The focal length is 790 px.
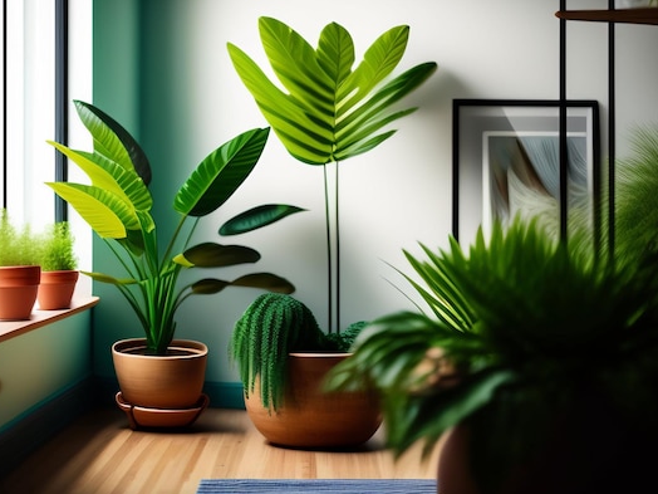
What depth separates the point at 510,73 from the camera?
3447 mm

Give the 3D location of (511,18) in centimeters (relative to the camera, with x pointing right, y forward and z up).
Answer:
(80, 344, 100)

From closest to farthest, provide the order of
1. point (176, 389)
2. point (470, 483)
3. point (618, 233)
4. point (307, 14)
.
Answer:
point (470, 483)
point (618, 233)
point (176, 389)
point (307, 14)

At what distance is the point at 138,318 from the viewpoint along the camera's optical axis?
132 inches

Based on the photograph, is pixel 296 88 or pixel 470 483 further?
pixel 296 88

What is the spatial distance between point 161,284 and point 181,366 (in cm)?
35

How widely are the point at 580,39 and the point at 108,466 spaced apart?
2600 millimetres

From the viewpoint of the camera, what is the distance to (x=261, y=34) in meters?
3.06

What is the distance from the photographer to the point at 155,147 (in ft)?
11.5

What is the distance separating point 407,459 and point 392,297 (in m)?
0.91

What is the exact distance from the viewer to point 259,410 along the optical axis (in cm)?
282

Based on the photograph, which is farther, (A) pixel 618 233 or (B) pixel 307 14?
(B) pixel 307 14

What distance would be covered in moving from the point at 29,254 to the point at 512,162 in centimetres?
203

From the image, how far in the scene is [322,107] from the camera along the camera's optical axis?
311 cm

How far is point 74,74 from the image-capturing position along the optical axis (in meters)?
3.27

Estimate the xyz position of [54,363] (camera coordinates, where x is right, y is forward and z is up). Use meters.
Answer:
(-1.04, 2.96, -0.44)

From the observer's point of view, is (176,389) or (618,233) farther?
(176,389)

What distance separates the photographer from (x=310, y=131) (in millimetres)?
3156

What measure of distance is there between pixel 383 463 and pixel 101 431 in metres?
1.10

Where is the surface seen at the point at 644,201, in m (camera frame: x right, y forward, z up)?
(0.94, 2.36, 0.13)

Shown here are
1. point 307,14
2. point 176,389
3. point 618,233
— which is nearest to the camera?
point 618,233

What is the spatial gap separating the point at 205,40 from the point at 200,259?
114 cm

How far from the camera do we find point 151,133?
3.51m
